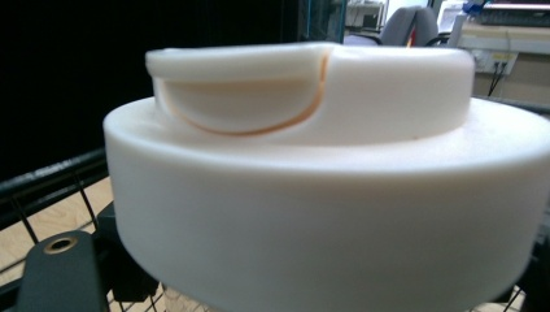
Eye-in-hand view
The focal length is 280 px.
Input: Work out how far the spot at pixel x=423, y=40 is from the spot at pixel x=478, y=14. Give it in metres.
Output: They're about 1.892 metres apart.
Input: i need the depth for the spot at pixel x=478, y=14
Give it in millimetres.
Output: Looks like 1325 millimetres.
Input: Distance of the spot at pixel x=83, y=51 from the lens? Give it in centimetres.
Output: Approximately 87.7 centimetres.
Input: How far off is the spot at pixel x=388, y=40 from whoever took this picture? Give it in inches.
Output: It's roughly 113.9 inches from the lens.
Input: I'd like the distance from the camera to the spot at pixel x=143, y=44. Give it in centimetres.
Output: About 104.4 centimetres.
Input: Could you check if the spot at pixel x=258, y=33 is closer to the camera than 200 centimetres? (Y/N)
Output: Y.
